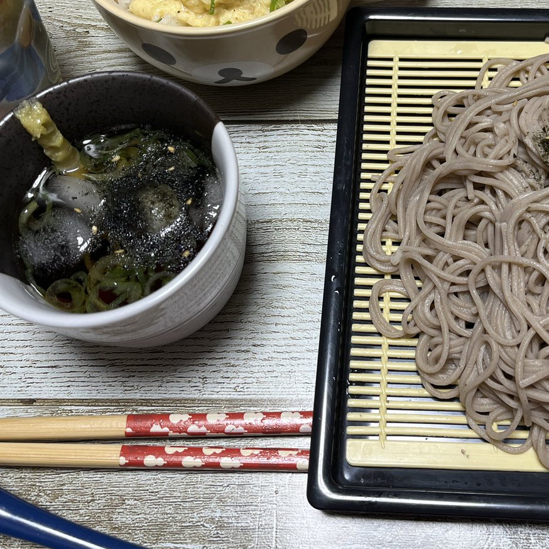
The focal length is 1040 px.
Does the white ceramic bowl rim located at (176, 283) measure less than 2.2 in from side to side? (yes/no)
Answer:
No
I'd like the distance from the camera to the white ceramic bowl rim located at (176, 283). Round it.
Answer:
Roughly 37 cm.
